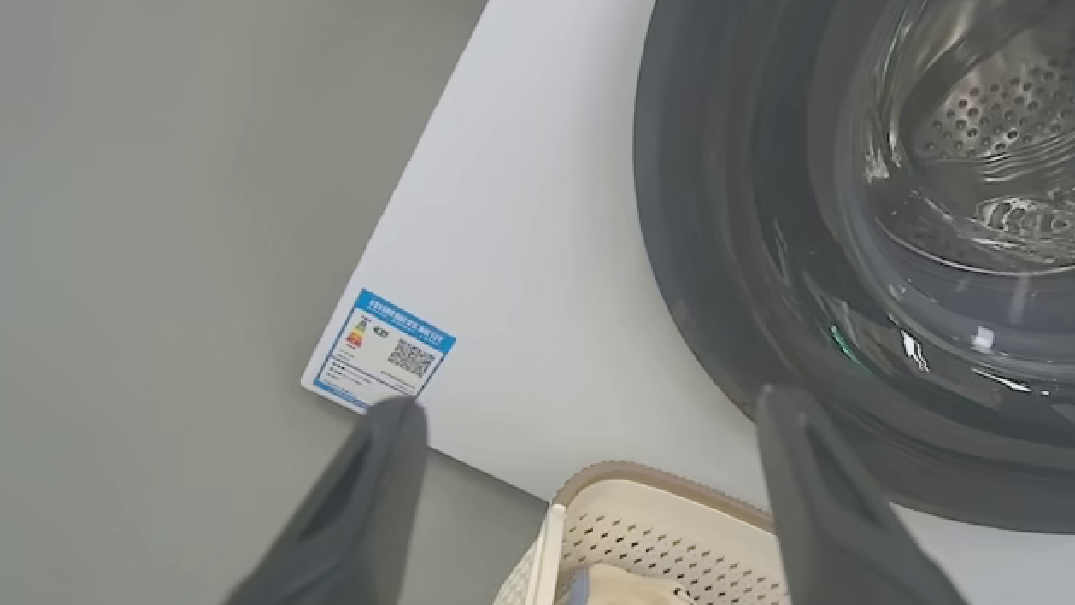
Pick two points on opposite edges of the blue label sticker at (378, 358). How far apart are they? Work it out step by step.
True size ≈ 6.3 cm
Endpoints: (335, 335), (425, 384)
Size in the image = √((425 − 335)² + (384 − 335)²) = 102 px
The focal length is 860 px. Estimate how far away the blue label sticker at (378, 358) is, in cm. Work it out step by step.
Depth = focal length × true size / size in the image = 860 × 6.3 / 102 = 53.1 cm
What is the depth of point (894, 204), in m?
0.47
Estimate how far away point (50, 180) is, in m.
0.59
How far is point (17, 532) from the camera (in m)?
0.44
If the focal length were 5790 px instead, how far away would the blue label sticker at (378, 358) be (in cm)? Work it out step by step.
Depth = focal length × true size / size in the image = 5790 × 6.3 / 102 = 357.6 cm
